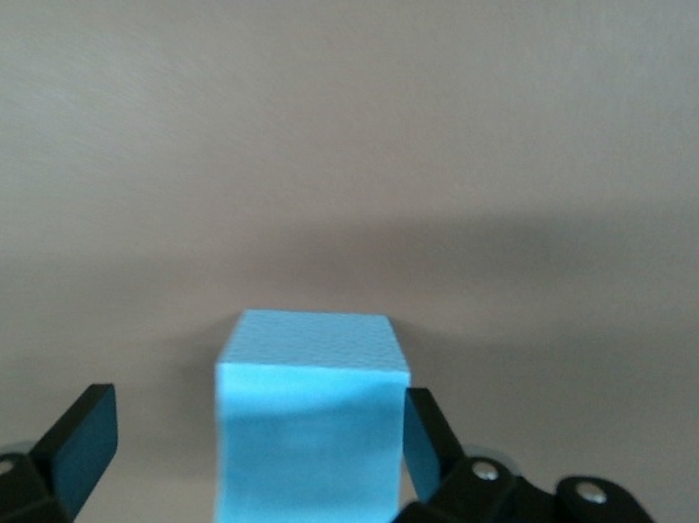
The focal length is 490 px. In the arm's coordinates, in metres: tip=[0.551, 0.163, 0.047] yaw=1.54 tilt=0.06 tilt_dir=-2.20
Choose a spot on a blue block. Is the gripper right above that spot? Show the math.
Blue block: pixel (312, 383)
Spot straight below the gripper: (264, 398)
Error right in the picture: about 0.016 m
Error up in the picture: about 0.009 m
Picture right, in the arm's axes = (cos(yaw), sin(yaw)) = (cos(1.54), sin(1.54)) = (0.031, 1.000)
Picture up, in the arm's axes = (-sin(yaw), cos(yaw)) = (-1.000, 0.031)
Move = error right * picture right + error up * picture up = 0.016 * (0.031, 1.000) + 0.009 * (-1.000, 0.031) = (-0.009, 0.016) m
Target = tip + move = (0.551, 0.163) + (-0.009, 0.016) = (0.542, 0.179) m
Length of the move = sqrt((-0.009)^2 + 0.016^2) = 0.018 m
Lined up (within 0.02 m)? 0.018 < 0.02, so yes
